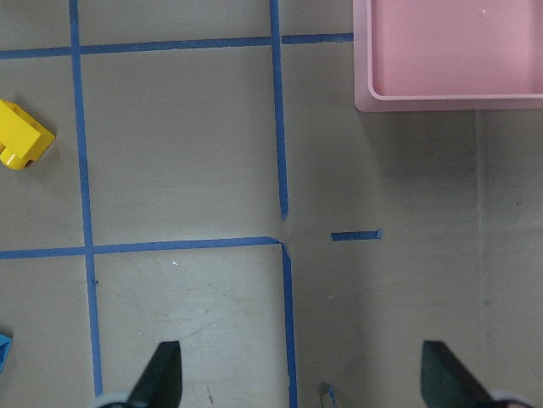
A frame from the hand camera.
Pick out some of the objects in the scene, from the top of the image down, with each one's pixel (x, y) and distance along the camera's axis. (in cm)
1. pink plastic bin: [410, 54], 46.9 cm
2. yellow plastic block: [23, 140], 44.3 cm
3. blue plastic block: [5, 342], 47.4 cm

